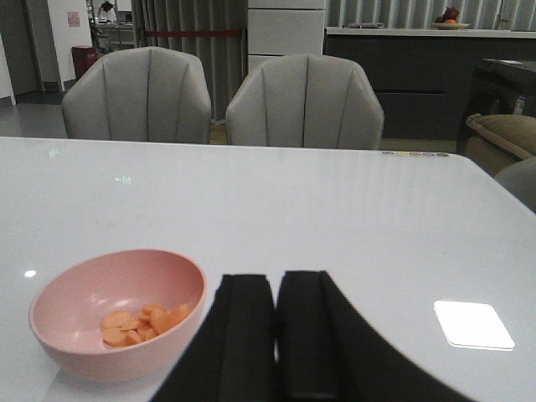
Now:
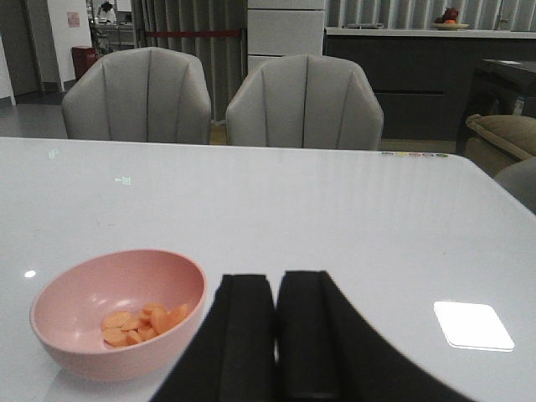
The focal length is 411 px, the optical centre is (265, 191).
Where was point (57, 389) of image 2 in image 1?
[56, 389]
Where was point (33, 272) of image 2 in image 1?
[33, 272]
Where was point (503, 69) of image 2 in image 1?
[504, 68]
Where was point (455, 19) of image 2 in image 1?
[455, 19]
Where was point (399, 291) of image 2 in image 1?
[400, 290]
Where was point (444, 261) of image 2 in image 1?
[445, 261]
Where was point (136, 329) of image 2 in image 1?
[135, 329]
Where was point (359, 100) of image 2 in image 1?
[360, 100]
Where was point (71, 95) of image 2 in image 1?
[71, 94]
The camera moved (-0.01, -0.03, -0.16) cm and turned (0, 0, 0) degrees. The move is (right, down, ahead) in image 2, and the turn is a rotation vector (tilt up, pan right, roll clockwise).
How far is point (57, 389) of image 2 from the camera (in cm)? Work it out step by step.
In image 1: (56, 389)
Lens distortion: small
With the camera's turn undone = (56, 389) rotated by (0, 0, 0) degrees = (56, 389)
Parallax in x = 56 - 57 = -1 px, too small to triangulate
Estimated depth ≈ 31.6 cm
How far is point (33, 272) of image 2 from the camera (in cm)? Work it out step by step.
In image 1: (33, 272)
Lens distortion: small
With the camera's turn undone = (33, 272) rotated by (0, 0, 0) degrees = (33, 272)
Parallax in x = 33 - 33 = 0 px, too small to triangulate
Estimated depth ≈ 45.8 cm
